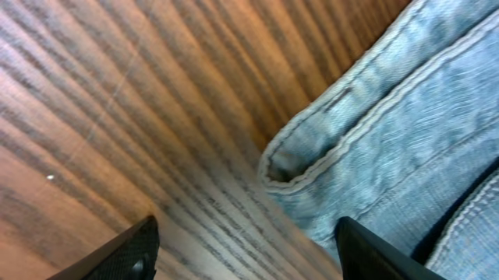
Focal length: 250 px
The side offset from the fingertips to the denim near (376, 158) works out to 4.5 cm to the right.
